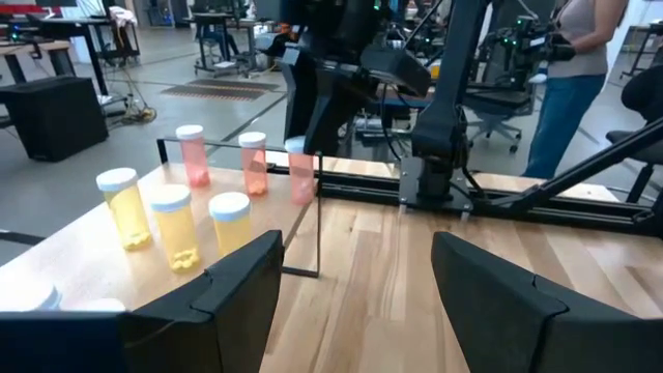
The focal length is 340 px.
<question>If you scatter-plot the objects' pixel coordinates on matplotlib's default y-up axes without inverting them, which of the white cap located at [229, 203] or the pink bottle located at [190, 133] is plotted higher?</question>
<answer>the white cap</answer>
<question>Where should a robot be, right or left of the white cap located at [229, 203], to pull it away from the side edge of the picture it's nearest?</question>
<answer>right</answer>
